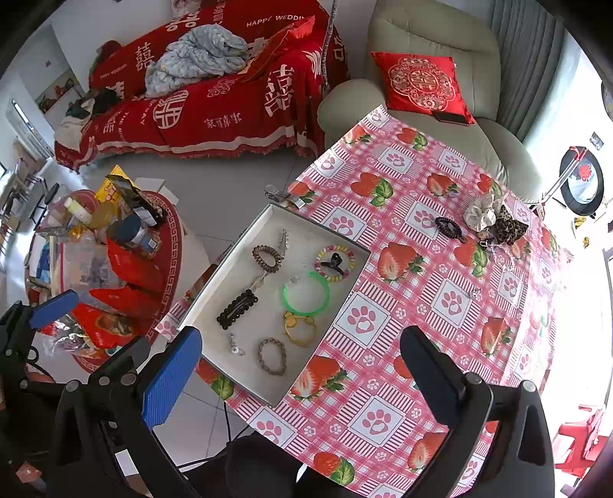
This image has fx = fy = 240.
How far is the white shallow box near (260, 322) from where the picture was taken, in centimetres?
37.8 centimetres
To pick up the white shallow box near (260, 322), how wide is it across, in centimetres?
21.3 centimetres
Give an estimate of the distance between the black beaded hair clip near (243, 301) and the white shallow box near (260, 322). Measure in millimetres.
45 millimetres
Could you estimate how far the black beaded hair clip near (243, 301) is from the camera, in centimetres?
38.5 centimetres
